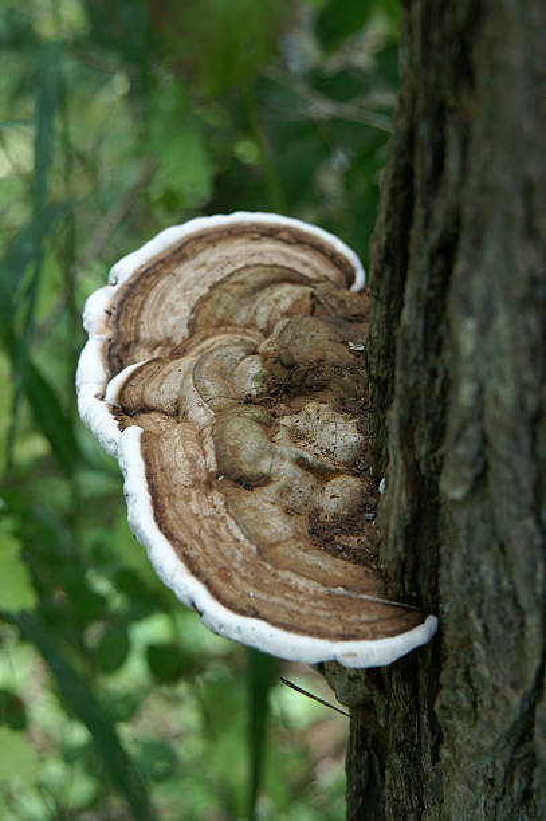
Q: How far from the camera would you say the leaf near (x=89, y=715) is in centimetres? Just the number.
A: 54.3
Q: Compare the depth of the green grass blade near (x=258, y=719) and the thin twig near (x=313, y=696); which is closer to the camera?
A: thin twig
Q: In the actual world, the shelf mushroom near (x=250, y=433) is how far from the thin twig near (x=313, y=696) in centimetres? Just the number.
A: 10.7
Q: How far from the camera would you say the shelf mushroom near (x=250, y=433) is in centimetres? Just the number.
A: 40.3
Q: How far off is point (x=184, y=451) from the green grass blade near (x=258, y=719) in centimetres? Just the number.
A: 22.8
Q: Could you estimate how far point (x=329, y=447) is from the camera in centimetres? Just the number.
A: 41.2
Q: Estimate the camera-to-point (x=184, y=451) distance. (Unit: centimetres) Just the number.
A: 40.0
